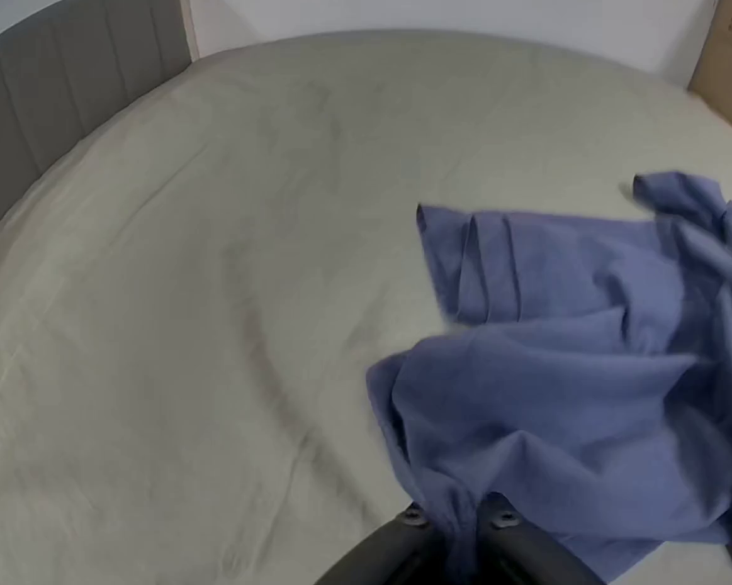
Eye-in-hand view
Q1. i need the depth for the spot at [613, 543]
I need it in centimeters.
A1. 9.2 centimetres

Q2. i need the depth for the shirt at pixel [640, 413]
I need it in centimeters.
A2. 11.8 centimetres

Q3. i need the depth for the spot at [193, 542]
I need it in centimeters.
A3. 11.7 centimetres

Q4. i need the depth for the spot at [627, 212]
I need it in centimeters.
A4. 22.1 centimetres

